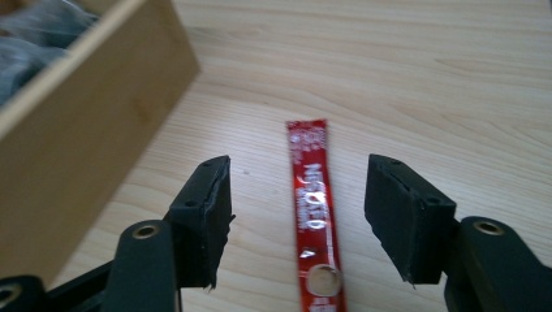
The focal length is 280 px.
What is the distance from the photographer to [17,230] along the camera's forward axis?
13.4 cm

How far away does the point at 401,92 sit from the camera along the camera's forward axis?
0.661ft

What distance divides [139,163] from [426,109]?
7.86 inches

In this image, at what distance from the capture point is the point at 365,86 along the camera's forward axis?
0.686ft

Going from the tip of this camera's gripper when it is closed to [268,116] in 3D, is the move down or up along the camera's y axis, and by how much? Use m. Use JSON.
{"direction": "up", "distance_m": 0.038}

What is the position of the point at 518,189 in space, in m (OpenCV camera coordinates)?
(0.135, 0.018, 0.155)

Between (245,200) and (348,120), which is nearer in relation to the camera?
(245,200)

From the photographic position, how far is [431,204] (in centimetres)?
6.8

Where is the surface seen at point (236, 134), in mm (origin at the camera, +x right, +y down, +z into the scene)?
(-27, -16, 199)

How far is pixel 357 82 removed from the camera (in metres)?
0.21

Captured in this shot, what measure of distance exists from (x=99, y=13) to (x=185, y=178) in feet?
0.45

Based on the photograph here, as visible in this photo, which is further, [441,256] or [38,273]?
[38,273]

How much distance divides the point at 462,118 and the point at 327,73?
9.9 centimetres

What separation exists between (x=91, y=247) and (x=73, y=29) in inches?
5.36

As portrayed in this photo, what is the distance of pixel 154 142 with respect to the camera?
0.20 m

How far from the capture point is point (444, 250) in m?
0.07

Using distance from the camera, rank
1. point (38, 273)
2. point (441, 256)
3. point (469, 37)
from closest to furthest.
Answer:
1. point (441, 256)
2. point (38, 273)
3. point (469, 37)

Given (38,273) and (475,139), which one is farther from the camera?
(475,139)

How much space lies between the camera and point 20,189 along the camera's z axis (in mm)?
131

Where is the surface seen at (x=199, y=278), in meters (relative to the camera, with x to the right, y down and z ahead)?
(-0.019, 0.031, 0.072)

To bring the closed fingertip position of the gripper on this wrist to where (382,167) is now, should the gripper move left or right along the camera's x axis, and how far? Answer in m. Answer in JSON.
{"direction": "right", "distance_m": 0.025}

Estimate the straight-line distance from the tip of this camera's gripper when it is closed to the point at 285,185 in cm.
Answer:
6.1

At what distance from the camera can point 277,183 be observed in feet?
0.57

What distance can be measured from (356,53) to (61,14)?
0.681 feet

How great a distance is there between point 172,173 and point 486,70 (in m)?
0.23

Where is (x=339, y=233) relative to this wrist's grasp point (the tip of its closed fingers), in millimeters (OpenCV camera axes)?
(26, 33, 41)

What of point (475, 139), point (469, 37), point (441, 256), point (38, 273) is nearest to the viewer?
point (441, 256)
